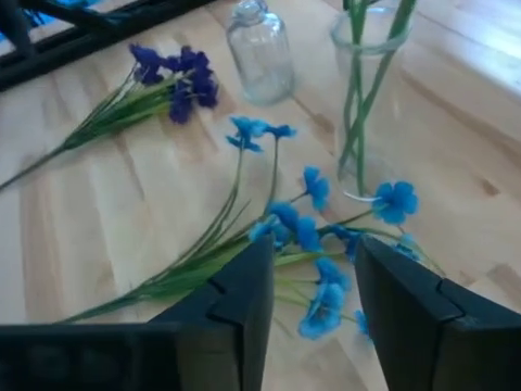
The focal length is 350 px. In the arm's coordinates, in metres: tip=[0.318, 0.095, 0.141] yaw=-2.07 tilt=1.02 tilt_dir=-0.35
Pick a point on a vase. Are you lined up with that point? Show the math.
Vase: at (373, 120)
Spot straight below the gripper: (360, 359)
Error right in the image ≈ 0.030 m
Error up in the image ≈ 0.145 m
Image right, in the arm's axes = (cos(yaw), sin(yaw)) = (cos(-2.07), sin(-2.07)) = (-0.479, -0.878)
Image up, in the arm's axes = (-sin(yaw), cos(yaw)) = (0.878, -0.479)
Move = error right * image right + error up * image up = 0.030 * (-0.479, -0.878) + 0.145 * (0.878, -0.479) = (0.113, -0.096) m
Goal = tip + move = (0.318, 0.095) + (0.113, -0.096) = (0.431, -0.001) m
Length of the move = sqrt(0.113^2 + (-0.096)^2) = 0.148 m
Lined up (within 0.02 m)? 0.148 >= 0.02, so no
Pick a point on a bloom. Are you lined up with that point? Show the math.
Bloom: at (395, 204)
Spot straight below the gripper: (360, 359)
Error right in the image ≈ 0.040 m
Error up in the image ≈ 0.112 m
Image right, in the arm's axes = (cos(yaw), sin(yaw)) = (cos(-2.07), sin(-2.07)) = (-0.479, -0.878)
Image up, in the arm's axes = (-sin(yaw), cos(yaw)) = (0.878, -0.479)
Move = error right * image right + error up * image up = 0.040 * (-0.479, -0.878) + 0.112 * (0.878, -0.479) = (0.079, -0.089) m
Goal = tip + move = (0.318, 0.095) + (0.079, -0.089) = (0.397, 0.006) m
Length of the move = sqrt(0.079^2 + (-0.089)^2) = 0.119 m
Lined up (within 0.02 m)? 0.119 >= 0.02, so no
